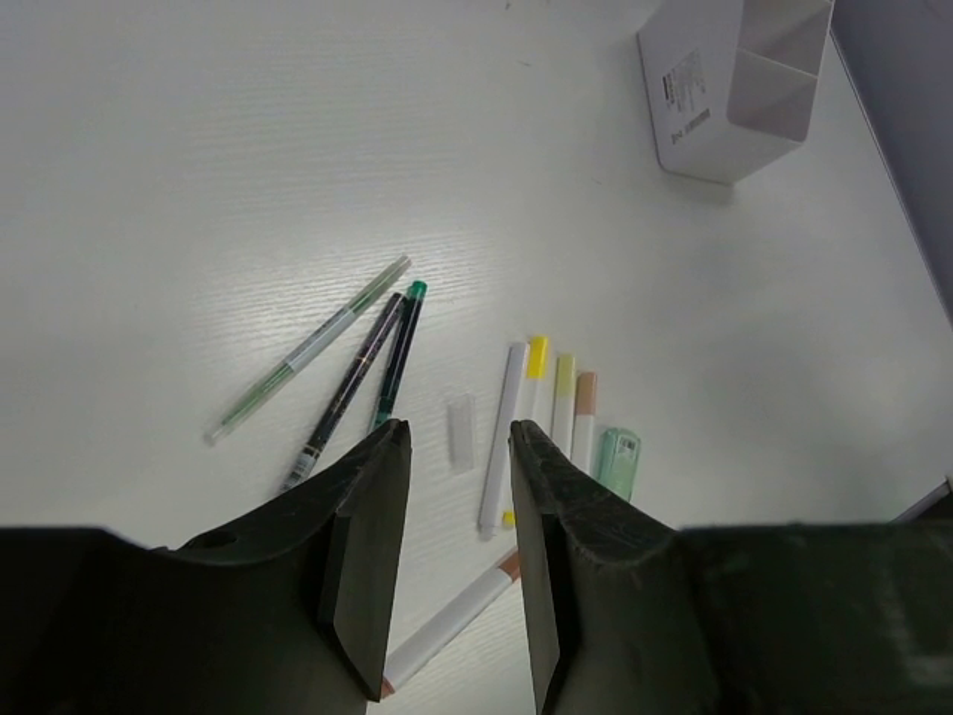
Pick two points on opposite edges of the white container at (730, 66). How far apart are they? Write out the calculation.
True size ≈ 12.9 cm
Edges: (648, 91), (815, 91)
Apparent size = 815 - 648 = 167 px
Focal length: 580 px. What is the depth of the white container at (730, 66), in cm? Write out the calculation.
Distance from the camera = focal length × true size / apparent size = 580 × 12.9 / 167 = 44.8 cm
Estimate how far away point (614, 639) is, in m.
0.053
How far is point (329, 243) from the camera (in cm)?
34.3
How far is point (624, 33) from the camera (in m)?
0.507
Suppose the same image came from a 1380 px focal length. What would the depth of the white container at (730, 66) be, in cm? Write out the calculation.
Distance from the camera = focal length × true size / apparent size = 1380 × 12.9 / 167 = 106.6 cm
